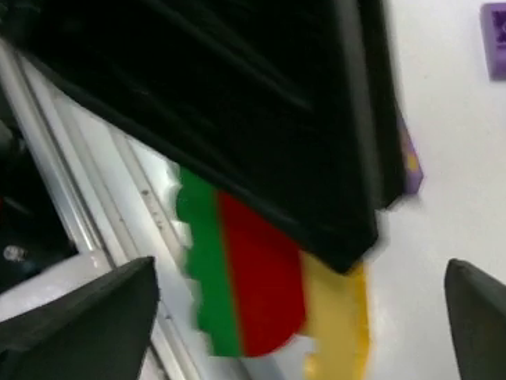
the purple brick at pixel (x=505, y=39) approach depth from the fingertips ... 274 mm.
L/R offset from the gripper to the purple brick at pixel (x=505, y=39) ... Right: 143 mm.
